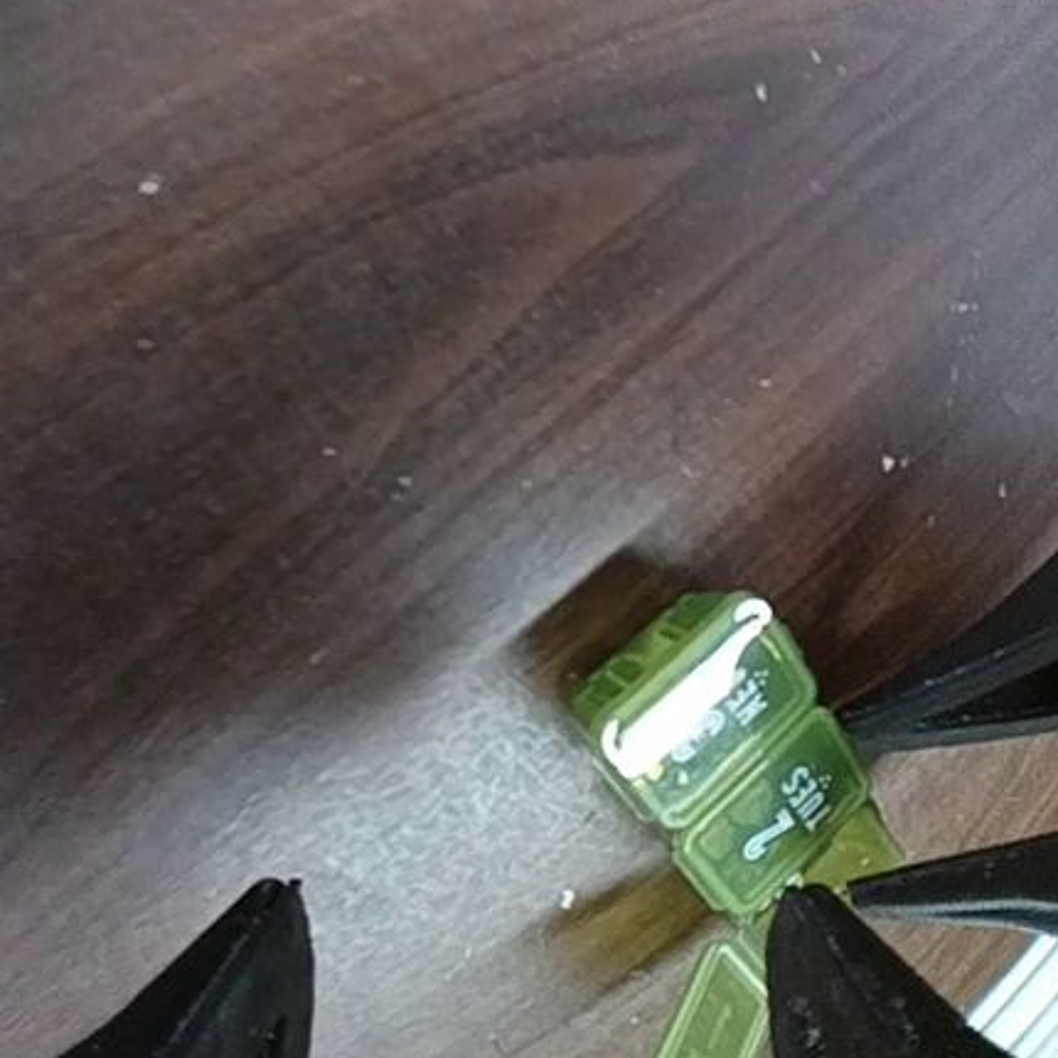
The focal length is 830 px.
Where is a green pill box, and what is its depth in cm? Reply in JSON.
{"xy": [685, 709], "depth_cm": 14.0}
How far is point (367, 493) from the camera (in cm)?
14.5
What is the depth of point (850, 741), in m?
0.154
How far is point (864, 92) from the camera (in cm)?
17.7
